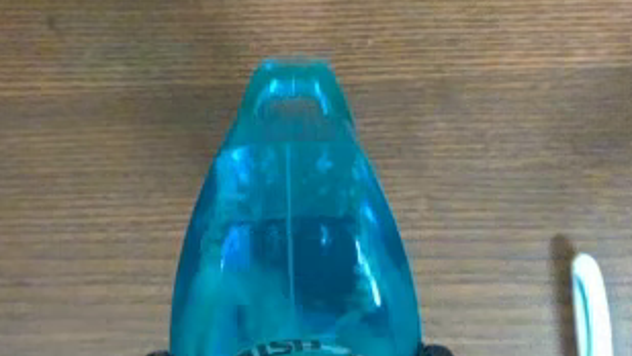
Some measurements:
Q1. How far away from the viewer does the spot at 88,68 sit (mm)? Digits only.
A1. 260

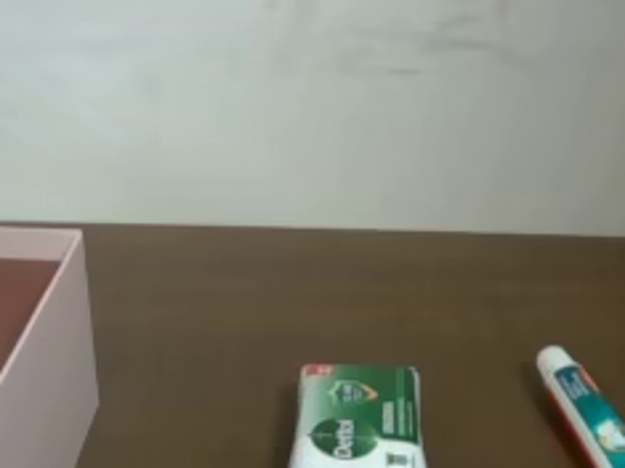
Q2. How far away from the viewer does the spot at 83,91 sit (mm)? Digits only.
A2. 593

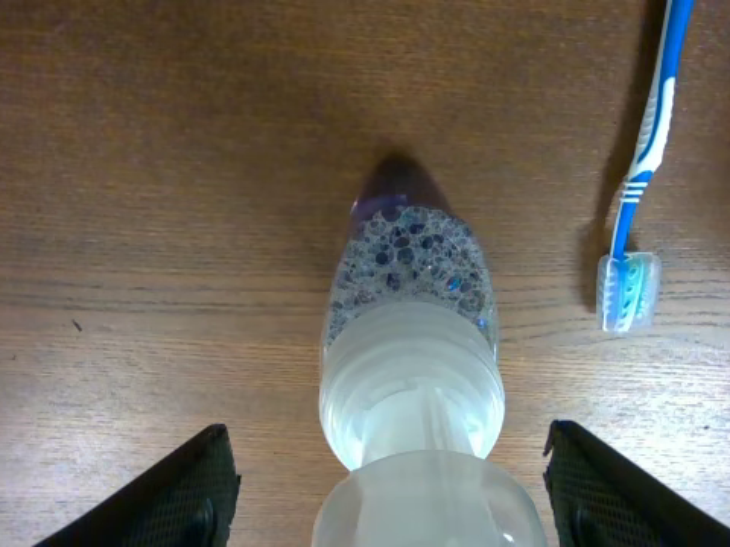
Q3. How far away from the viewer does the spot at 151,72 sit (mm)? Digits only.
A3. 206

